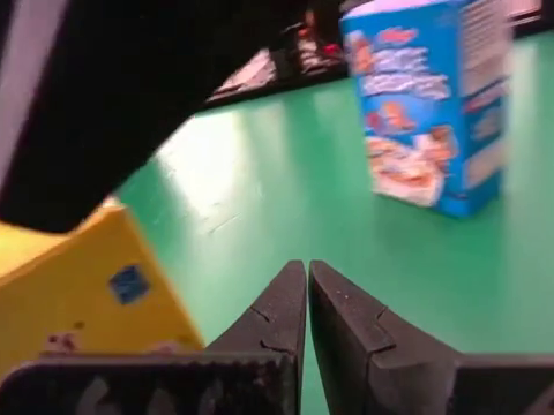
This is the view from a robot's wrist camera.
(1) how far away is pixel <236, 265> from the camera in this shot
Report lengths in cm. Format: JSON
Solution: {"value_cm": 25.4}
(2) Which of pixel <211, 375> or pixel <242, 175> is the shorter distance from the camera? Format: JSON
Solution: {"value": "pixel <211, 375>"}
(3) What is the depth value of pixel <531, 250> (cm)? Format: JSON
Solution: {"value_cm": 19.7}
